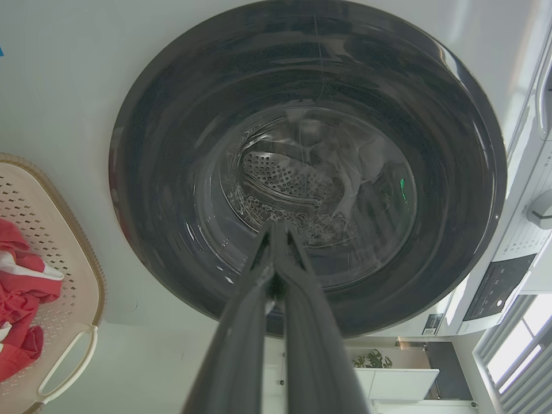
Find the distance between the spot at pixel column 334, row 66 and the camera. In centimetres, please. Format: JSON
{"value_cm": 27.3}
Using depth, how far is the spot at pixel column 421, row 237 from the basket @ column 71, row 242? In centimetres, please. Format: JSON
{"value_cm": 49.9}
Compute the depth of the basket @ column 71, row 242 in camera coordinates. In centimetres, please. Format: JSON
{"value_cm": 40.7}
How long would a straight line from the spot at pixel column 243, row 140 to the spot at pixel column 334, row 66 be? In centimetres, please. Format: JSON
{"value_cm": 14.3}
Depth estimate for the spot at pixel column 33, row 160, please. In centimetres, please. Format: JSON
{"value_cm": 37.6}
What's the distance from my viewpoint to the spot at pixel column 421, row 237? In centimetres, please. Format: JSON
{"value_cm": 36.8}
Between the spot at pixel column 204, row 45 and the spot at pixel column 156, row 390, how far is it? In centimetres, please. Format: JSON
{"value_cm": 103.3}
